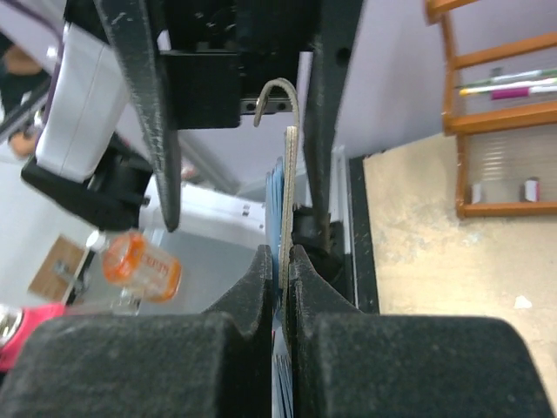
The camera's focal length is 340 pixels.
Seen from the camera, the spot at 518,302 lies at a depth of 17 inches.
From where the picture was taken, the spot at 87,263 is about 103 inches away.
The real-world distance between the spot at 99,187 and the spot at 533,275 is approximately 21 inches.
In this image, the depth of the spot at 335,205 is roughly 26 inches.
